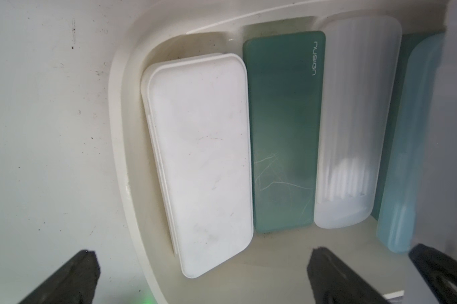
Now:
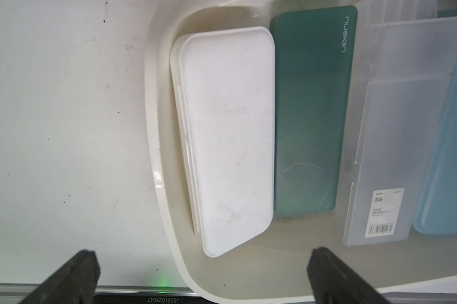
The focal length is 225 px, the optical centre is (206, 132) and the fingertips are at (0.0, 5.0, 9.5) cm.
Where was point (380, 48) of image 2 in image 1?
[348, 72]
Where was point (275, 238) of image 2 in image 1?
[257, 254]
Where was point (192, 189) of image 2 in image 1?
[169, 214]
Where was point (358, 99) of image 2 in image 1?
[331, 119]
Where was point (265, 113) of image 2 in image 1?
[240, 136]
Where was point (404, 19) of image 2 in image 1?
[370, 43]
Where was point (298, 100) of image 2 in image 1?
[273, 122]
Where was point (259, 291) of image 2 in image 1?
out of view
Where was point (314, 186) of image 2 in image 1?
[293, 202]
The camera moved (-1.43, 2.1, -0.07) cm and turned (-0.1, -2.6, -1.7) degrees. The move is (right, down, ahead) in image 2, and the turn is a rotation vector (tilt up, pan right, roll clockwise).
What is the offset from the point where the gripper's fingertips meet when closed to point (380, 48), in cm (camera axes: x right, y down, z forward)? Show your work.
In image 1: (348, 72)
Lens distortion: small
Without the rotation = (348, 72) rotated by (0.1, 2.6, 1.7) degrees = (365, 74)
Shift in y = 74 − 48 = 26 px
Pixels from centre = 74 − 132 = -58 px
Depth = (focal length × move down − pixels from centre × move ahead) / shift = (225 × 2.1 − (-58) × (-0.07)) / 26 = (472.5 − 4.06) / 26 = 468.44 / 26 = 18.0 cm
Right of the camera ≈ 14.0 cm
Down from the camera ≈ -6.3 cm
Offset = (right, down, depth) − fingertips = (14.0, -6.3, 18.0) − (0.0, 5.0, 9.5) = (14.0, -11.3, 8.5) cm
Between the fingers? no
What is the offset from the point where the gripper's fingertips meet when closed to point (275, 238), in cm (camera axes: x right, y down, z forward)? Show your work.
In image 1: (257, 254)
Lens distortion: small
Without the rotation = (257, 254) rotated by (0.1, 2.6, 1.7) degrees = (264, 256)
Shift in y = 256 − 238 = 18 px
Pixels from centre = 256 − 132 = 124 px
Depth = (focal length × move down − pixels from centre × move ahead) / shift = (225 × 2.1 − 124 × (-0.07)) / 18 = (472.5 − (-8.68)) / 18 = 481.18 / 18 = 26.7 cm
Right of the camera ≈ 8.2 cm
Down from the camera ≈ 11.8 cm
Offset = (right, down, depth) − fingertips = (8.2, 11.8, 26.7) − (0.0, 5.0, 9.5) = (8.2, 6.8, 17.2) cm
Between the fingers? no
